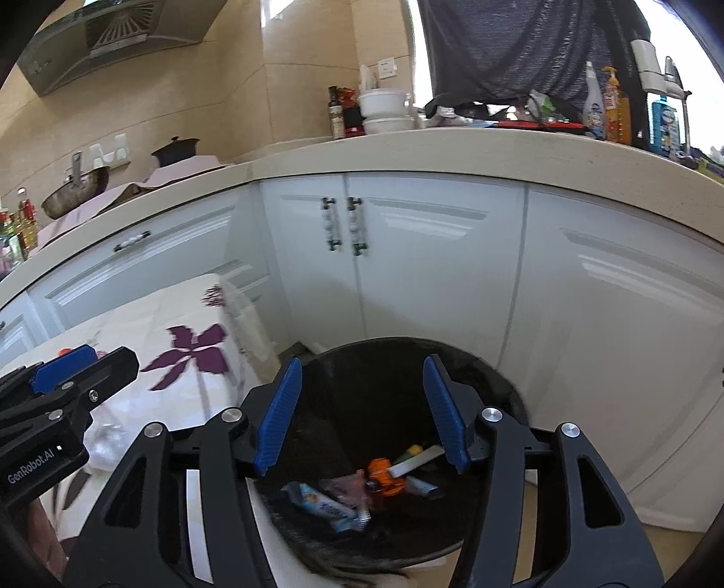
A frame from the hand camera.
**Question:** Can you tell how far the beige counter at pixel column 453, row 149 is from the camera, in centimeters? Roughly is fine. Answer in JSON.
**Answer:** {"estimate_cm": 31}

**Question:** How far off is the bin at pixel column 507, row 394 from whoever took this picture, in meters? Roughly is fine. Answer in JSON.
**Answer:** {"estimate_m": 0.24}

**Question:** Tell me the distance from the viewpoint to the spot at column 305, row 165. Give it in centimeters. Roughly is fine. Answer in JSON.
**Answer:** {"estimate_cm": 55}

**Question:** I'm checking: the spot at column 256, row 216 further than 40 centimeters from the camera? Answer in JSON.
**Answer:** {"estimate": true}

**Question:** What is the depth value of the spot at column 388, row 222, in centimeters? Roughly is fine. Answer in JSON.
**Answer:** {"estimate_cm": 49}

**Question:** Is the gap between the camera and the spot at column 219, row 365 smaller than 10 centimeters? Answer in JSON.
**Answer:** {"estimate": false}

